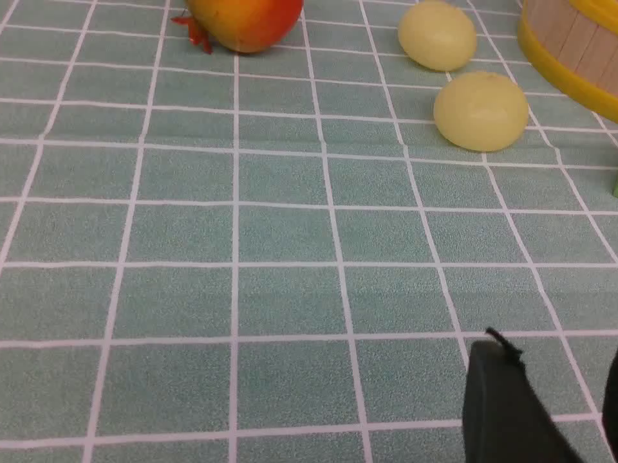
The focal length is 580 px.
- Depth of point (x=268, y=26) from the viewer? Roughly is fine.
- About 0.36m.
- camera to point (x=488, y=136) distance pls
Roughly is fine.
- About 0.33m.
- Checking: how far is point (x=566, y=328) from my camera right now? Roughly is fine.
- About 0.26m.
- How far is point (x=49, y=429) from me, looking through this camera? Roughly is fine.
- About 0.20m.
- Which is the more faraway one, point (x=477, y=69) or point (x=154, y=388)?
- Point (x=477, y=69).
- What's the depth of point (x=517, y=341) in this frame? Roughly is fine.
- About 0.26m.
- I want to know how far point (x=566, y=328) is from point (x=154, y=388). Roughly is fine.
- About 0.18m.
